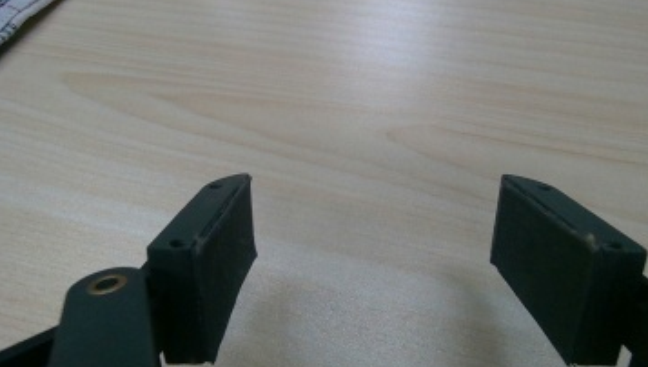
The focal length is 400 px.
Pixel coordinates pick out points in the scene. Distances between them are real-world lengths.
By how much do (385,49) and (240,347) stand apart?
0.14 meters

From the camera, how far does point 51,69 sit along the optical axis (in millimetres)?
174

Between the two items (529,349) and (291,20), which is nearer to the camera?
(529,349)

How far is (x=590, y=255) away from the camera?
0.06m

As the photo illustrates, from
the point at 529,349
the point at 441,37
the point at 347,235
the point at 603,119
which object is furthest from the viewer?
the point at 441,37

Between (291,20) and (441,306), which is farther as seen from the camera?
(291,20)

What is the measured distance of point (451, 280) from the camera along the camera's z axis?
0.375 feet

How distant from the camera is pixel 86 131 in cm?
15.3

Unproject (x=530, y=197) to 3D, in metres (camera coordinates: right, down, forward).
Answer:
(0.043, 0.003, 0.081)

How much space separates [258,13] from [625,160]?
17.3 centimetres

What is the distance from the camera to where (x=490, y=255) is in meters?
0.12

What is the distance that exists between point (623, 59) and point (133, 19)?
234mm

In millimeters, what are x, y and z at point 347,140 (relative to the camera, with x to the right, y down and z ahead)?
(9, -16, 147)

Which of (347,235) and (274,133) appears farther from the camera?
(274,133)

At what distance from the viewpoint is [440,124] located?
0.492 feet

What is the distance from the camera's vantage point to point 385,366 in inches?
4.02

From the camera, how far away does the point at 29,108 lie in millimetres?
163

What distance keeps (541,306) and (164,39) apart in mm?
187

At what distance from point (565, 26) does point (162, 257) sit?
20.7 cm

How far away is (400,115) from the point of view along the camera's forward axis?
6.04 inches

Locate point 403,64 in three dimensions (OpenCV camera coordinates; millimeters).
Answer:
(35, -52, 171)

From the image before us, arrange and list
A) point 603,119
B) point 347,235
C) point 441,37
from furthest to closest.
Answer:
point 441,37 > point 603,119 > point 347,235

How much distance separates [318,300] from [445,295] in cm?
3.6
